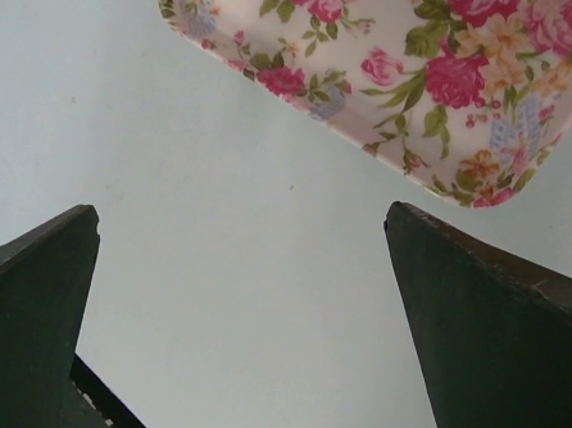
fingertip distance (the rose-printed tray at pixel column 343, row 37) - 133 mm
